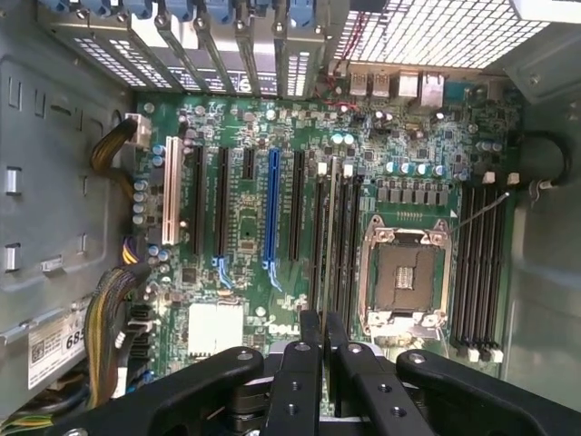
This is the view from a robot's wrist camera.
Q: Going by depth from the camera, is point (x=223, y=40) the nearer one relative to point (x=490, y=287)? Write 1 for yes and 0 for no.
A: 1
Q: Find the depth of the board at (x=245, y=232). Roughly is fine. Tell me briefly.
A: About 30 centimetres.
Q: Which is nearer in depth, point (x=34, y=123) or point (x=516, y=83)? Tell me briefly.
A: Point (x=34, y=123) is closer to the camera.
